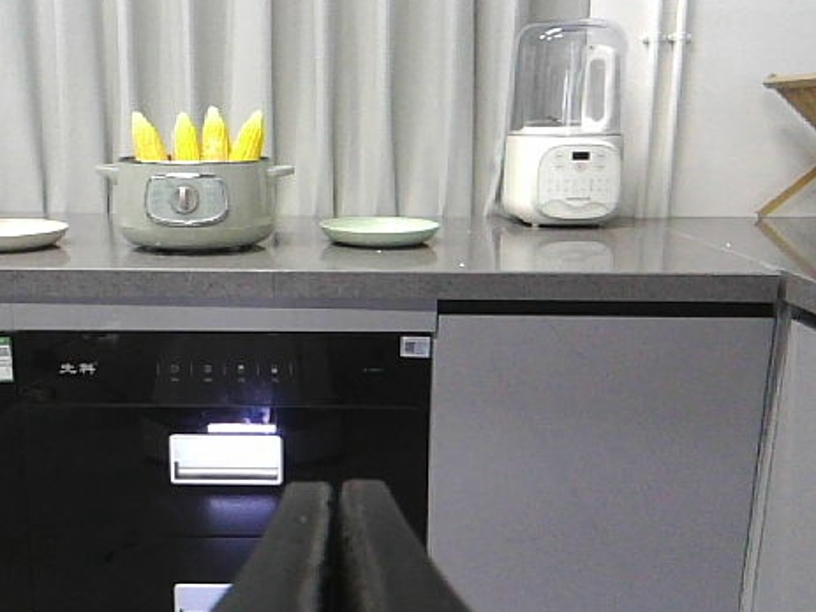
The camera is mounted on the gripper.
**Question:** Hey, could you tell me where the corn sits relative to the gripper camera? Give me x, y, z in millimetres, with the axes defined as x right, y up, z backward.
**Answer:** (-208, 318, -1436)

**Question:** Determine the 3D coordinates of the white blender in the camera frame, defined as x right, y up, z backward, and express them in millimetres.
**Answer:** (395, 344, -1572)

